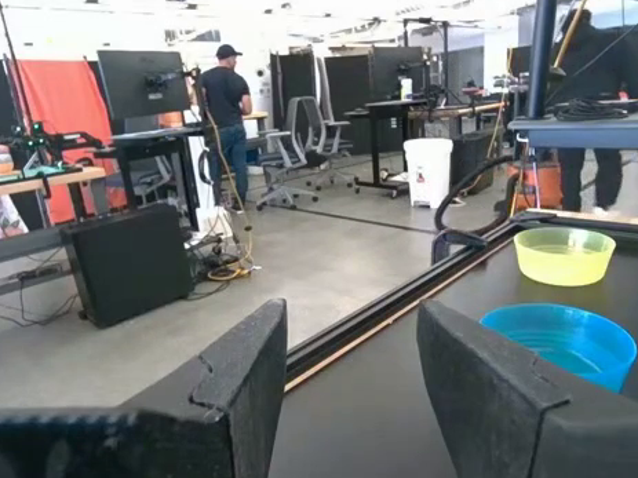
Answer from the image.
please estimate depth for the spot at pixel <549, 117>

I'd say 1.13 m.

How far do you reckon the spot at pixel <265, 19> is from the spot at pixel <252, 445>?

About 5.23 m.

What depth would a depth sensor at the camera report for the spot at pixel <265, 19>?

Maybe 4.70 m.

Between the spot at pixel <189, 306> and the spot at pixel <62, 365>, how far is it?

It's about 0.71 m.

Which is more close to camera, the spot at pixel <259, 453> or the spot at pixel <62, 365>?

Going with the spot at pixel <259, 453>.

Estimate depth: the spot at pixel <120, 77>.

2.70 m or so.

Estimate the camera's range to the spot at pixel <189, 306>.

The spot at pixel <189, 306> sits about 2.55 m away.

